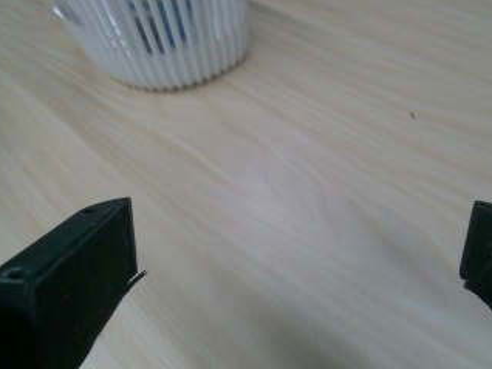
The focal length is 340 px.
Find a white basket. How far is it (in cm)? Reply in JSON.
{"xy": [163, 42], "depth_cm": 21.3}
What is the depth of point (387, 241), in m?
0.171
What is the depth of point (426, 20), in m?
0.284
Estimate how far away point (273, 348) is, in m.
0.146
